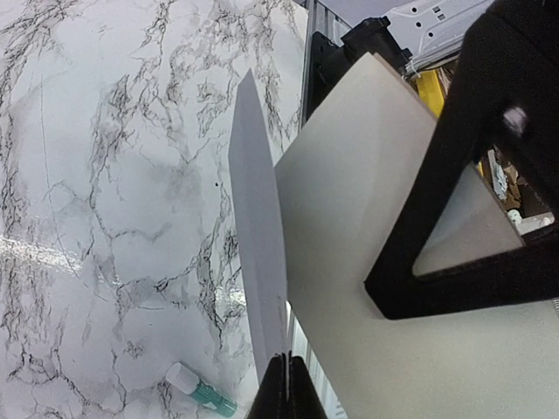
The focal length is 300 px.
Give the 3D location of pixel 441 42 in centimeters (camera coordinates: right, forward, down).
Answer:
(18.1, 26.9, -20.1)

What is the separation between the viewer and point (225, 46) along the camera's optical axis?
318 millimetres

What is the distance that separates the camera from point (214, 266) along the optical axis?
0.869 feet

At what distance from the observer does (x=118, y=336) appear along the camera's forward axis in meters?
0.20

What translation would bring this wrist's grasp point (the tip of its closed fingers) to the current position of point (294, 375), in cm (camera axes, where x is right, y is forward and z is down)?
(0.2, -1.6, -0.7)

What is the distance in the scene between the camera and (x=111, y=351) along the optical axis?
0.631ft

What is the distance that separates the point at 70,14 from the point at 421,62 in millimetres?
408

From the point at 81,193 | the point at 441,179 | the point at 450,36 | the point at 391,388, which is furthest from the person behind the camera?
the point at 450,36

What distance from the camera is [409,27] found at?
272 millimetres

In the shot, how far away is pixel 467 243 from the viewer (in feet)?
0.21

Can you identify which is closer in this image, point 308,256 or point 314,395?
point 314,395

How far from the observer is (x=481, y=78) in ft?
0.15

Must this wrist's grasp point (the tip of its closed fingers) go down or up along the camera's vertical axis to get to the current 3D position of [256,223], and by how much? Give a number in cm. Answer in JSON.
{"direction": "up", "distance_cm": 5.1}

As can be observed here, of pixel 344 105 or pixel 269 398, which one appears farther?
pixel 344 105

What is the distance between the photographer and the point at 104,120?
0.22 metres

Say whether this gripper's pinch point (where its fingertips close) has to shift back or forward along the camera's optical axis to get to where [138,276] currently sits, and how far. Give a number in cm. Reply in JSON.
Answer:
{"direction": "forward", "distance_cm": 12.7}

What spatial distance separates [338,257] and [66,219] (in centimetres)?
21.3

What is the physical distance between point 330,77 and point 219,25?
172 mm

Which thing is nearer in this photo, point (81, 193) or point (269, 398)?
point (269, 398)

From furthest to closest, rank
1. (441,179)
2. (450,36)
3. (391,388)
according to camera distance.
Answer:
(450,36) > (391,388) > (441,179)

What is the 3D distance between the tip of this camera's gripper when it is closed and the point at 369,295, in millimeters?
39

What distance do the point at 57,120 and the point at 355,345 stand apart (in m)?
0.27

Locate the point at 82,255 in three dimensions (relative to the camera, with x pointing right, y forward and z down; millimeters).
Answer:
(-160, 194, 31)

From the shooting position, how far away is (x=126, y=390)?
0.626ft

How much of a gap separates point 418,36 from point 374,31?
5.4 cm

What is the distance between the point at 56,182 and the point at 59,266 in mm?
68

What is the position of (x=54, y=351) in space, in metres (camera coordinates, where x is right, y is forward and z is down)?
(-0.178, 0.163, 0.105)
